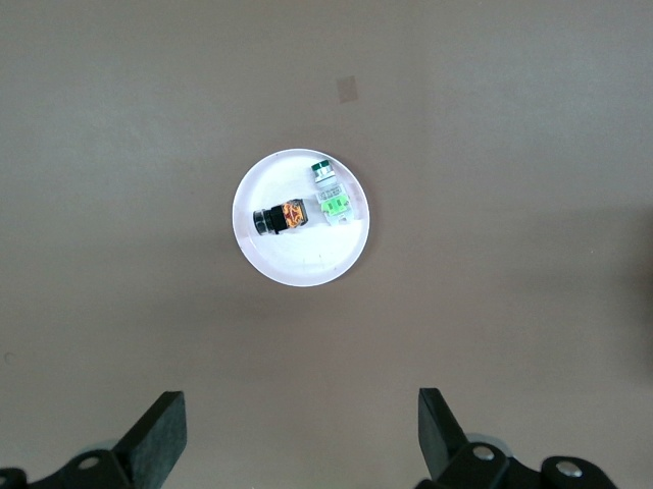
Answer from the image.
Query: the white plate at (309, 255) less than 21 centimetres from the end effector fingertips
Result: No.
